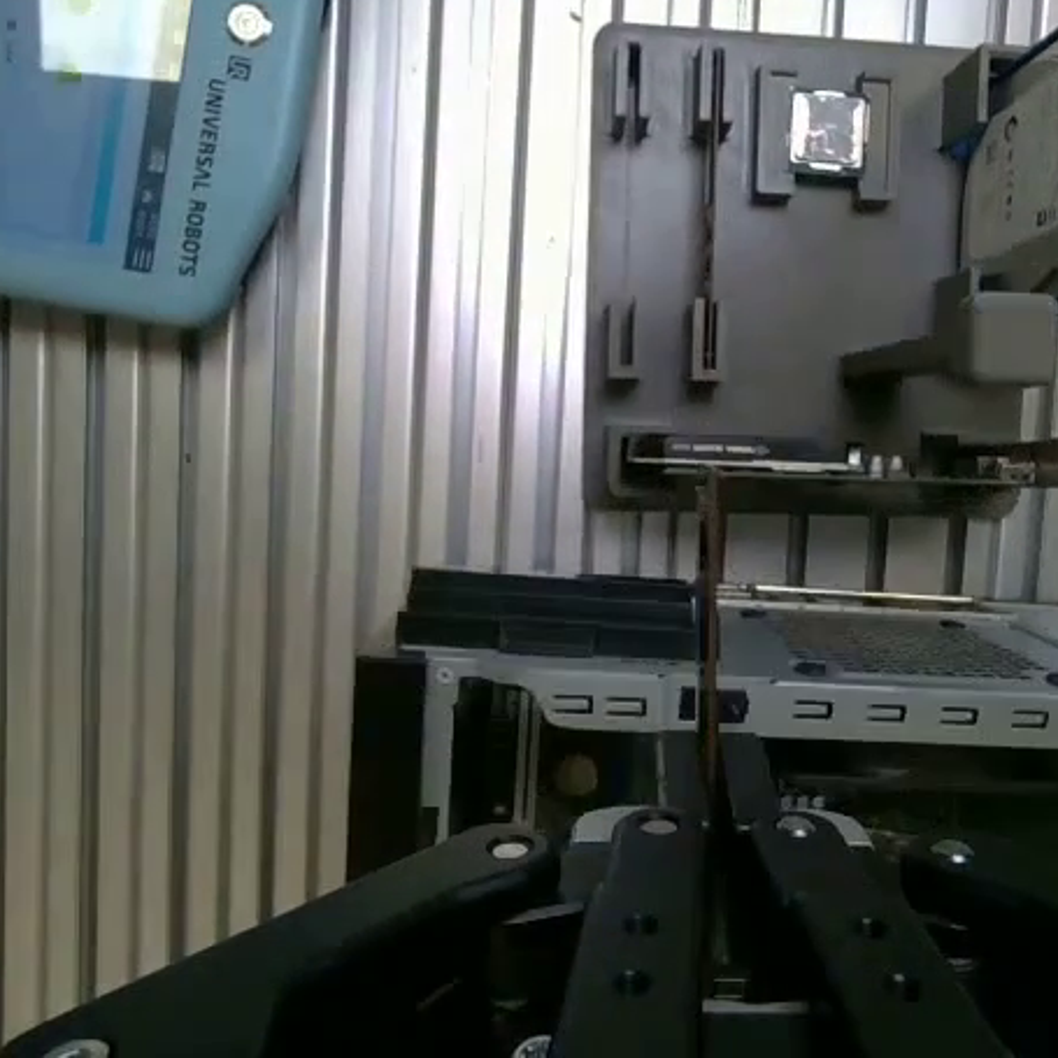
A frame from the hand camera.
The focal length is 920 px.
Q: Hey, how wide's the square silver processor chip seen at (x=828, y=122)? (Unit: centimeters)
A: Best guess: 3.4 centimeters.
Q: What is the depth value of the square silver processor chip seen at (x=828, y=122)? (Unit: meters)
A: Depth: 0.403 meters.
